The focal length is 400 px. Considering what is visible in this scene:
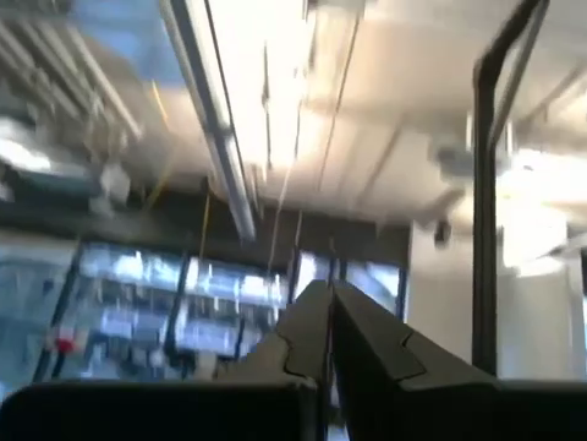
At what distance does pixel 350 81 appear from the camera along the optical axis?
8.022ft

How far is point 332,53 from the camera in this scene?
7.383ft

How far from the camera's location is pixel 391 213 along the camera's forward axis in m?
4.065

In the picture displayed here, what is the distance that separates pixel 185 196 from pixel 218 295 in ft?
3.753

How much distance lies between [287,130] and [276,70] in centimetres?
60.5

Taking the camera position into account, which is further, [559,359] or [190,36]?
[559,359]

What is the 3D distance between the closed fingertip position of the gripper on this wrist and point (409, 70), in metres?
2.467

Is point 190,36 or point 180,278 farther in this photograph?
point 180,278

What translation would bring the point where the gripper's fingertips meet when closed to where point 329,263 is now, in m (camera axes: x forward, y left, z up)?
(4.059, -0.369, -0.436)

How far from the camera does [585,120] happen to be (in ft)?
7.770

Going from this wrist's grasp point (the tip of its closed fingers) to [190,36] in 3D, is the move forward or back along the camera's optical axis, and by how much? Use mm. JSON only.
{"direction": "forward", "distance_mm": 1896}

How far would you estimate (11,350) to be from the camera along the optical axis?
3886mm

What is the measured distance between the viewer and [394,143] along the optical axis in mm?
2983

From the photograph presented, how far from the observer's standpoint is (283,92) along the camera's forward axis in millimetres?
2564

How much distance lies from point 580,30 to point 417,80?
81.9cm

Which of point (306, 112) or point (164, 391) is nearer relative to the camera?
point (164, 391)

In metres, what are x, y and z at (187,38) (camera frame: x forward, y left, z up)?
(2.021, 0.537, 0.923)

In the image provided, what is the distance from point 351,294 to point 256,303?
407.7 centimetres

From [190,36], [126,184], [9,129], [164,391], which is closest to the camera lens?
[164,391]

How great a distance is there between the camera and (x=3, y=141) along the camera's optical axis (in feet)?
11.464

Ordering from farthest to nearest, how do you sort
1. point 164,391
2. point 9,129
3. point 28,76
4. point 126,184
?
point 126,184 > point 9,129 > point 28,76 > point 164,391

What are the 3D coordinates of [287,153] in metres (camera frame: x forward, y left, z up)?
(3.237, 0.043, 0.542)

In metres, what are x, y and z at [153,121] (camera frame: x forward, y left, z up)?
(3.136, 1.102, 0.776)

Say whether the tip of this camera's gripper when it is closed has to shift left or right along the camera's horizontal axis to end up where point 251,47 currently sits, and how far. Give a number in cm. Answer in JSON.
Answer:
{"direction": "left", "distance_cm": 24.5}

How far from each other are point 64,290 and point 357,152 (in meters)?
3.287

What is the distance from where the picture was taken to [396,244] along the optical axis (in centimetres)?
422.1

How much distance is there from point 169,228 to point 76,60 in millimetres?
1988
